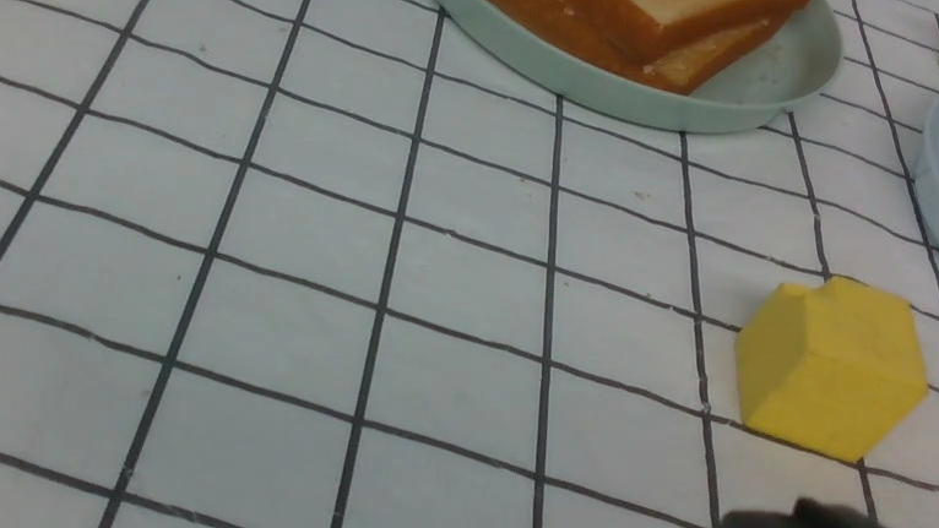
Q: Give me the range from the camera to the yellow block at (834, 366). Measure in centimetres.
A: 28.9 cm
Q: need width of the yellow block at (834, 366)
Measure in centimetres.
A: 5.2 cm
